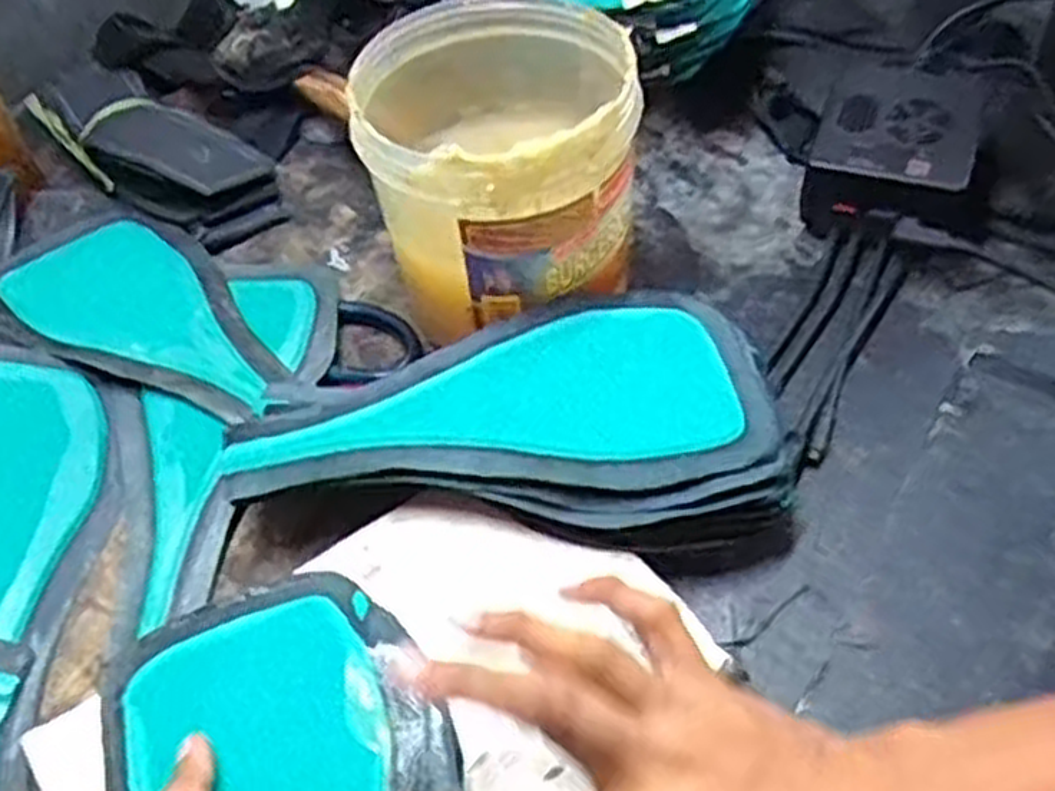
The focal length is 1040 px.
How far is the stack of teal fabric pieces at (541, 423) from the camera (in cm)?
43.7
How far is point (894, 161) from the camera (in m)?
0.489
